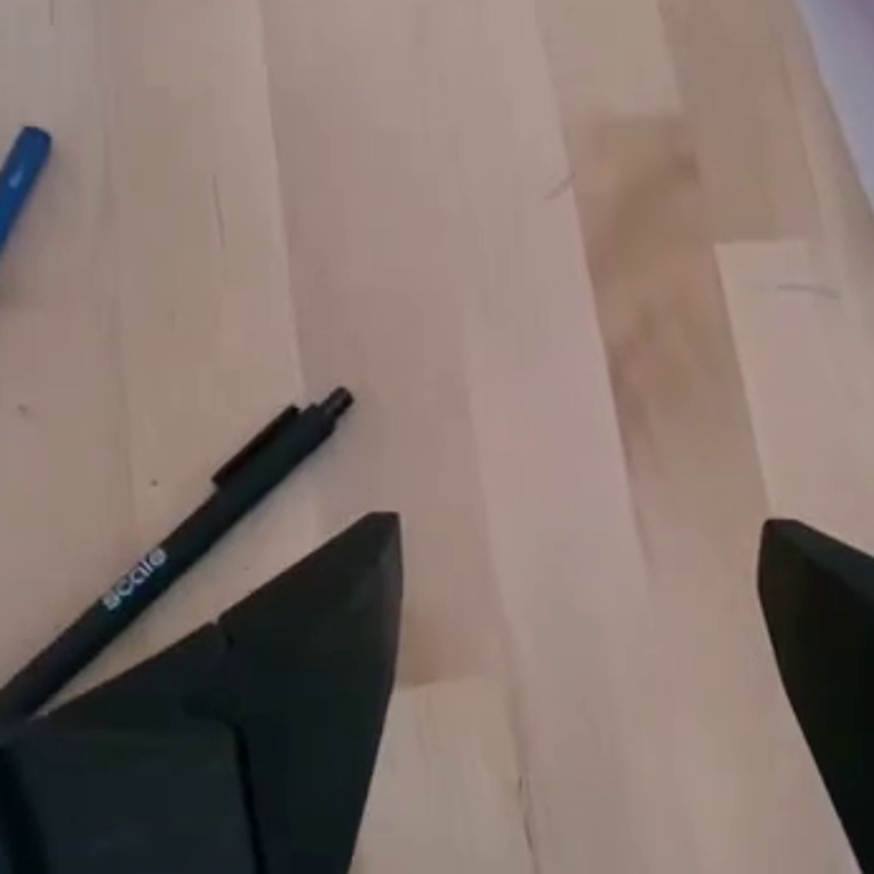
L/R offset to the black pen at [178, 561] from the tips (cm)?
left 8.9 centimeters
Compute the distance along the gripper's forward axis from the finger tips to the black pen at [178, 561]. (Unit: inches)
3.3 inches
